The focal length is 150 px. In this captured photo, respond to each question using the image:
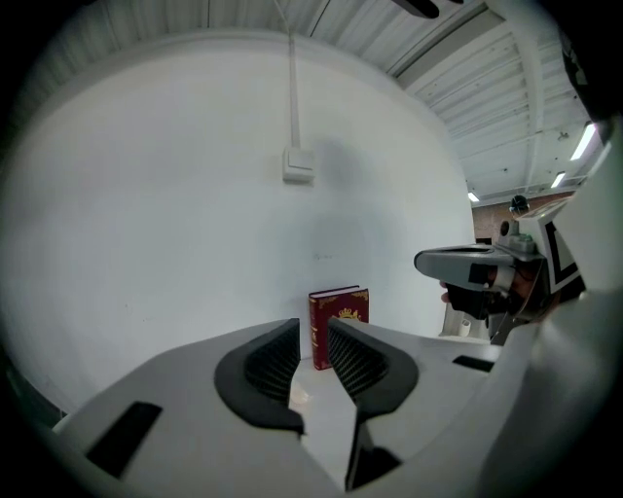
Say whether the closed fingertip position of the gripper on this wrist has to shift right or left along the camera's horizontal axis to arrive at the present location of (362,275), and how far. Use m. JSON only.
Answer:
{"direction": "right", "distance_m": 0.161}

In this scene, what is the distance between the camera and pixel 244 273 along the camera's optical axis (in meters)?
0.34

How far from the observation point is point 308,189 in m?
0.41

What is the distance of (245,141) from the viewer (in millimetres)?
343

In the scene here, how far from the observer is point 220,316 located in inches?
12.49

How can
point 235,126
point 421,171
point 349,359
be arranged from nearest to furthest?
point 349,359, point 235,126, point 421,171

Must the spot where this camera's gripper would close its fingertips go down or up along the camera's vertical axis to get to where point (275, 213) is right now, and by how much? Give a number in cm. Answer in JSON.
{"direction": "up", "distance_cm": 14.7}

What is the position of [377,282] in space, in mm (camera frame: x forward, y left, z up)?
(501, -235, -123)

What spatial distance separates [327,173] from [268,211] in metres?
0.23

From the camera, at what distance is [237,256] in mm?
339

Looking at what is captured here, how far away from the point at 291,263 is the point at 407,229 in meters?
0.52

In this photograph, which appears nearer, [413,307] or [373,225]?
[373,225]

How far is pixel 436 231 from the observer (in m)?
0.69

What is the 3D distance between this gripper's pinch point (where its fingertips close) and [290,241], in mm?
296

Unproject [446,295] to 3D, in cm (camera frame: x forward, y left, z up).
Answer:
(15.3, -18.0, -6.3)

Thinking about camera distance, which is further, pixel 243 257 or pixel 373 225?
pixel 373 225

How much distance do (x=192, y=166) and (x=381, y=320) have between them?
2.609 feet

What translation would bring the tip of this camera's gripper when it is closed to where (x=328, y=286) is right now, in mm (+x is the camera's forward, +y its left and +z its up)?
(319, -40, -59)

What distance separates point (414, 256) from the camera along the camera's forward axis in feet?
1.95

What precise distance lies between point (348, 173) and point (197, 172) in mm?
456

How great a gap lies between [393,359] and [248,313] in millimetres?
372

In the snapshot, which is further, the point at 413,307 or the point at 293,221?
the point at 413,307

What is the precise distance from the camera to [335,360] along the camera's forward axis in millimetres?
96

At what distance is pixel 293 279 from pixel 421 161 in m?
0.96

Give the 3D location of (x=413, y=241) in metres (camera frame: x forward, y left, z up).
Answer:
(0.593, -0.458, 0.032)

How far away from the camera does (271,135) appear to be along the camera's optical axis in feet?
1.21

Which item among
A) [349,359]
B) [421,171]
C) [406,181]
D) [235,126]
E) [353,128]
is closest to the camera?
[349,359]
